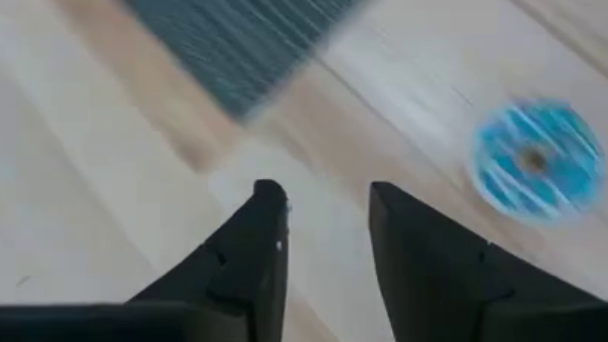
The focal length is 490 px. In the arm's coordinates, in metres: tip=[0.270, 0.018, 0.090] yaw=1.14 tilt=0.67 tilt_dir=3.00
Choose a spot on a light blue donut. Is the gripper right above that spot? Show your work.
Light blue donut: pixel (536, 160)
Spot straight below the gripper: (359, 225)
Gap right in the image ≈ 0.069 m
Gap up in the image ≈ 0.024 m
Image right, in the arm's axes = (cos(yaw), sin(yaw)) = (cos(1.14), sin(1.14)) = (0.418, 0.909)
Image up, in the arm's axes = (-sin(yaw), cos(yaw)) = (-0.909, 0.418)
Move = gap right × image right + gap up × image up = 0.069 × (0.418, 0.909) + 0.024 × (-0.909, 0.418) = (0.007, 0.073) m
New position = tip + move = (0.270, 0.018) + (0.007, 0.073) = (0.277, 0.091) m
Length of the move = √(0.007² + 0.073²) = 0.073 m
Lined up (within 0.02 m)? 0.073 ≥ 0.02, so no
